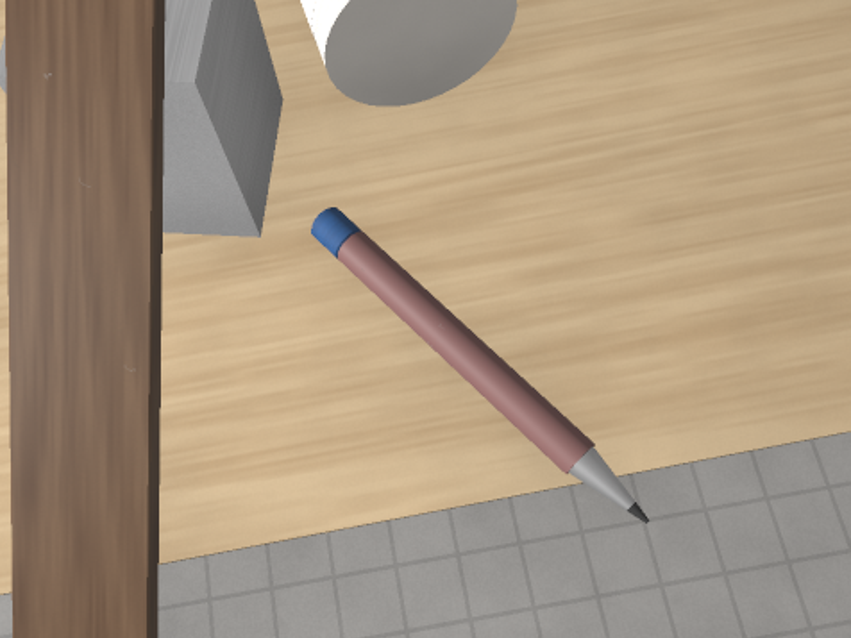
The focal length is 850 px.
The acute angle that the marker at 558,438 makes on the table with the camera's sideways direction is 46 degrees.
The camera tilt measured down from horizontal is 67 degrees.
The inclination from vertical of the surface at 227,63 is 0 degrees.
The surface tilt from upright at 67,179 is 61 degrees.
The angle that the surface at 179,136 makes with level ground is 90 degrees.
